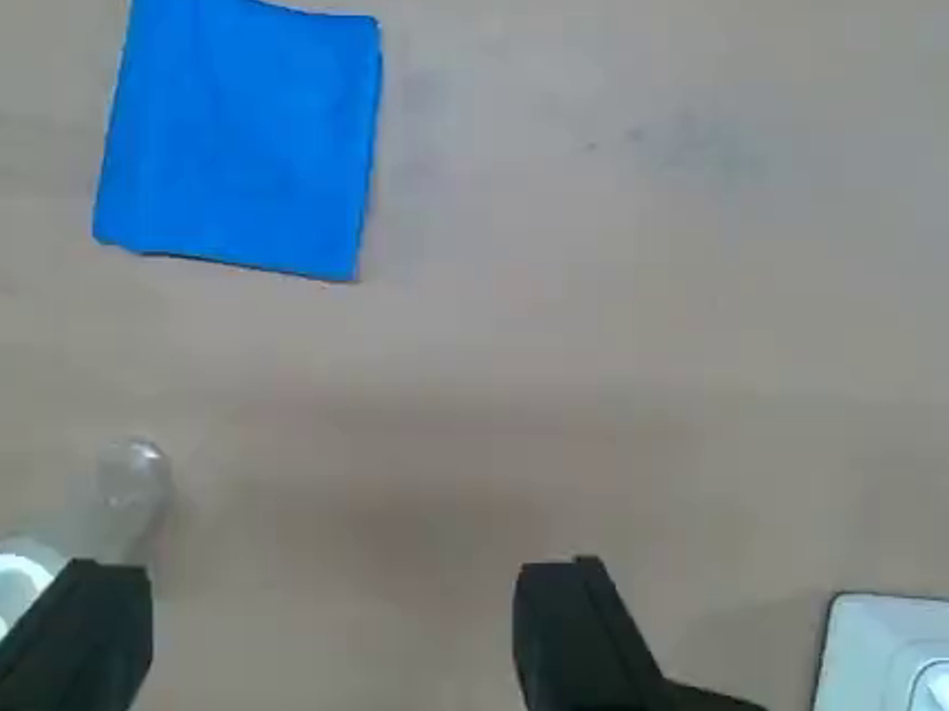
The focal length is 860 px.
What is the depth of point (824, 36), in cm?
61.5
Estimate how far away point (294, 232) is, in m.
0.597
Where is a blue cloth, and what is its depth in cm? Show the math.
Location: (241, 133)
Edges: (113, 106), (372, 147)
Apparent span = √((372 - 113)² + (147 - 106)²) = 262 px
True span ≈ 18.2 cm
Depth = focal length × true span / apparent span = 860 × 18.2 / 262 = 59.7 cm
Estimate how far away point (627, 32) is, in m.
0.615
